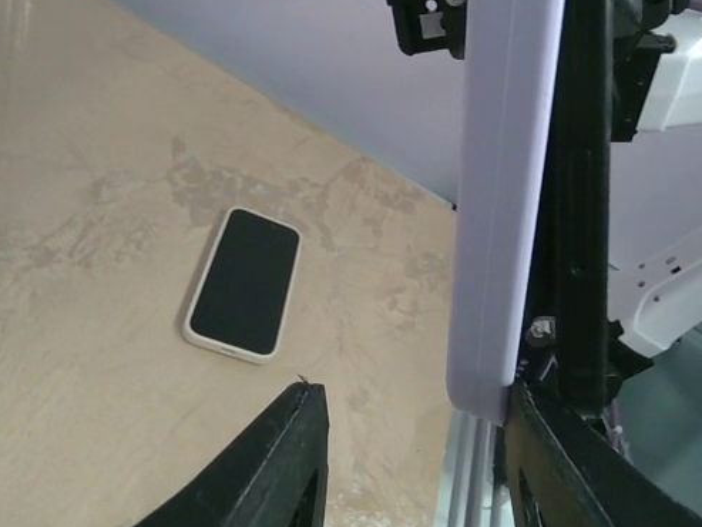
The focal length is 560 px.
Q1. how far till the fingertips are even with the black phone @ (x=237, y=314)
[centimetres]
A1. The black phone @ (x=237, y=314) is 29.7 cm ahead.

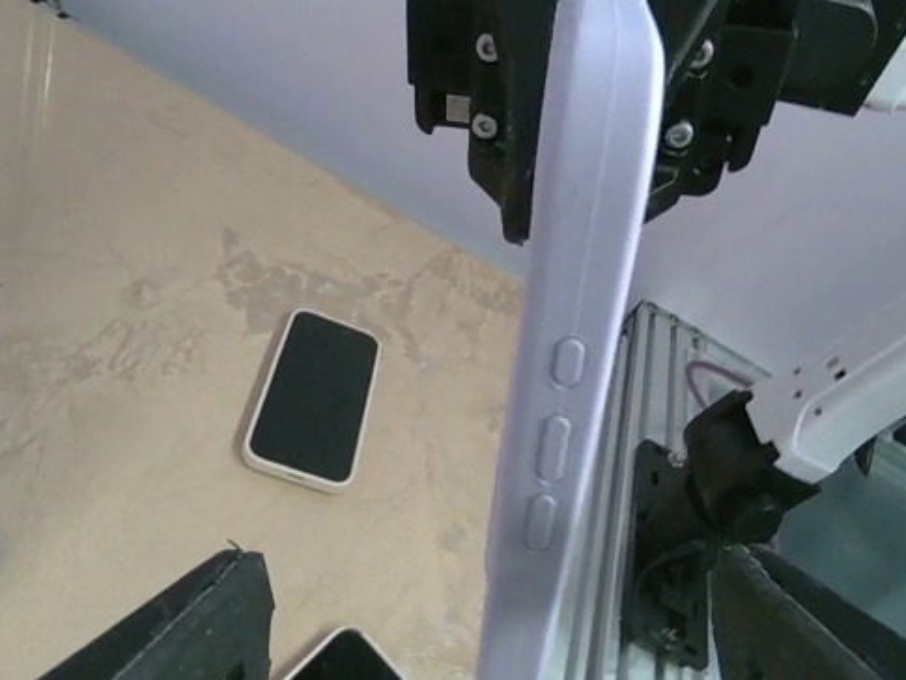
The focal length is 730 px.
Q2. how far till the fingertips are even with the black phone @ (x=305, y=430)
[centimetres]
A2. The black phone @ (x=305, y=430) is 34.6 cm ahead.

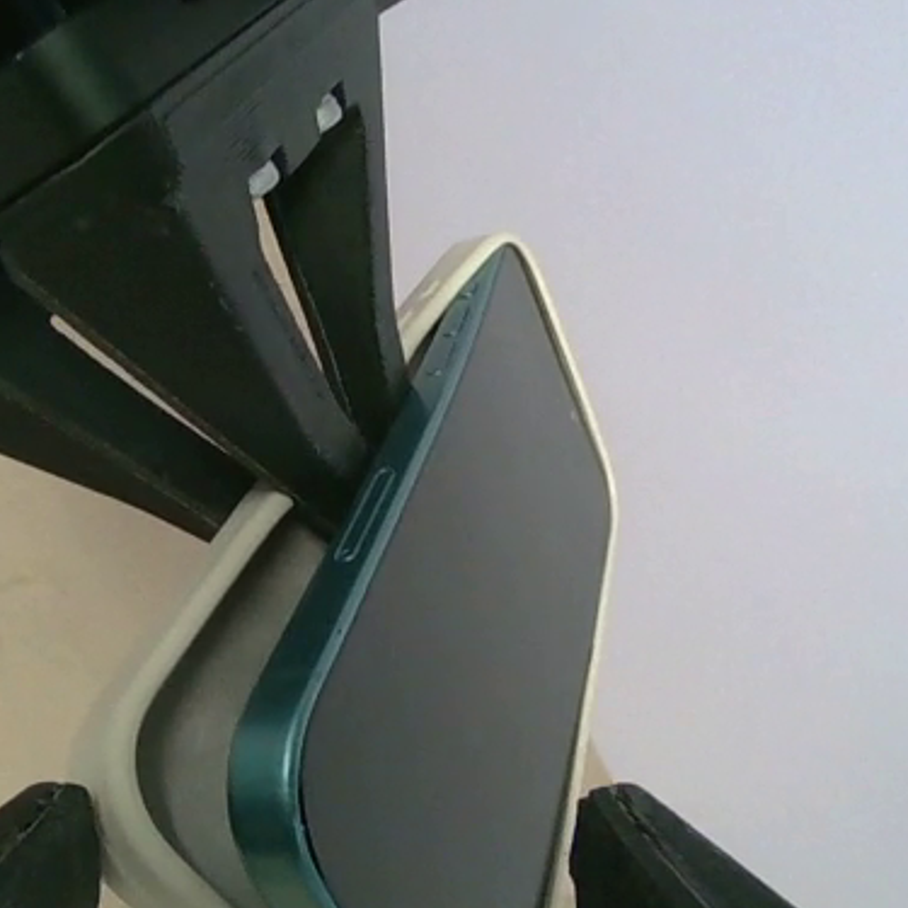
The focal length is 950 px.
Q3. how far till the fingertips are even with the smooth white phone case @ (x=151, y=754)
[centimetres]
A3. The smooth white phone case @ (x=151, y=754) is 0.6 cm ahead.

